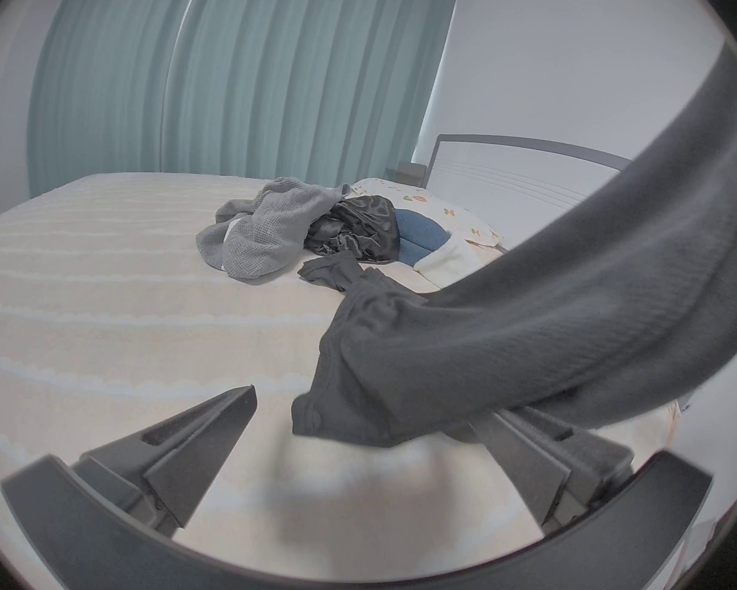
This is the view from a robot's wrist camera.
> what depth is the spot at pixel 314,357 at
Answer in millimeters.
193
> Which would the camera see as farther away: the spot at pixel 210,99 or the spot at pixel 389,102?
spot at pixel 389,102
> Farther one, the spot at pixel 289,233 or the spot at pixel 270,464?
spot at pixel 289,233
> I want to know how far the spot at pixel 375,485 is from the camera. Answer in millimeters.
117
